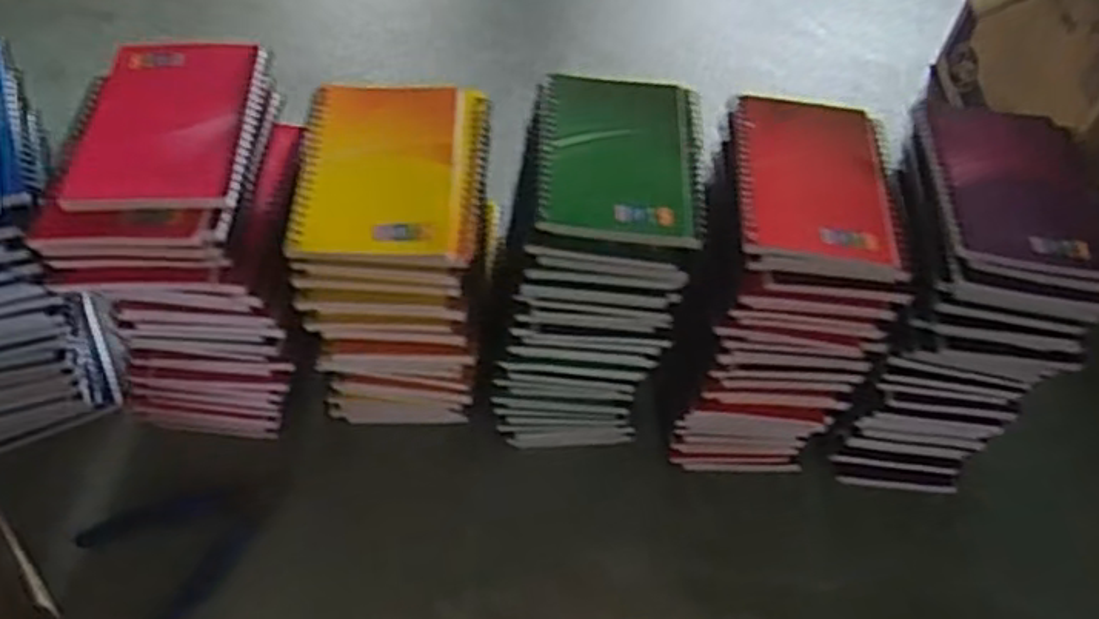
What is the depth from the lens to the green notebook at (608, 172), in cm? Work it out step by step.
Edge pixels: (618, 80), (618, 243)
Real size across the line of sight: about 9.0 cm
Apparent size = 243 - 80 = 163 px
Focal length: about 860 px
Depth = focal length * real size / apparent size = 860 * 9.0 / 163 = 47.5 cm
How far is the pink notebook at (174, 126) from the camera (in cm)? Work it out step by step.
Edge pixels: (60, 205), (265, 52)
Real size across the line of sight: about 13.6 cm
Apparent size = sqrt((265 - 60)^2 + (205 - 52)^2) = 256 px
Depth = focal length * real size / apparent size = 860 * 13.6 / 256 = 45.7 cm
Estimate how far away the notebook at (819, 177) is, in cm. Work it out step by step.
Edge pixels: (826, 105), (826, 276)
Real size across the line of sight: about 9.4 cm
Apparent size = 276 - 105 = 171 px
Depth = focal length * real size / apparent size = 860 * 9.4 / 171 = 47.3 cm
